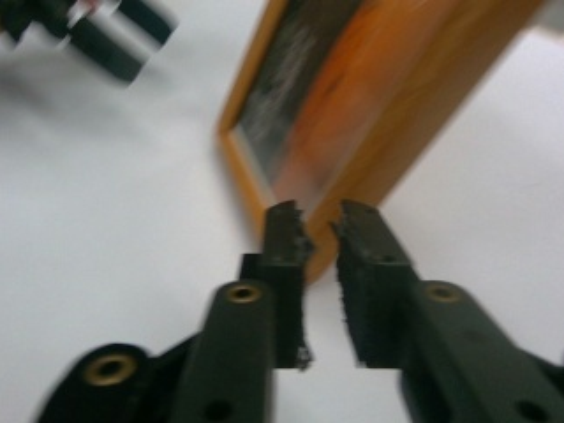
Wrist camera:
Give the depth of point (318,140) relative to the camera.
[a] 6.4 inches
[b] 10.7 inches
[a] 6.4 inches
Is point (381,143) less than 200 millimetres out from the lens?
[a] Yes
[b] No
[a] Yes
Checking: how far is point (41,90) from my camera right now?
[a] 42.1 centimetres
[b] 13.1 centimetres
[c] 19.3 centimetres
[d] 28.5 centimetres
[d] 28.5 centimetres
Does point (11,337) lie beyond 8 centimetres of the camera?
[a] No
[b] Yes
[b] Yes
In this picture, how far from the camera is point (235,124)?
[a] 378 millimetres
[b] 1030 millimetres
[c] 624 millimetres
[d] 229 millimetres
[d] 229 millimetres
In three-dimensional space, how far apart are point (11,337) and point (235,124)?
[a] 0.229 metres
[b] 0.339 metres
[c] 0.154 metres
[c] 0.154 metres
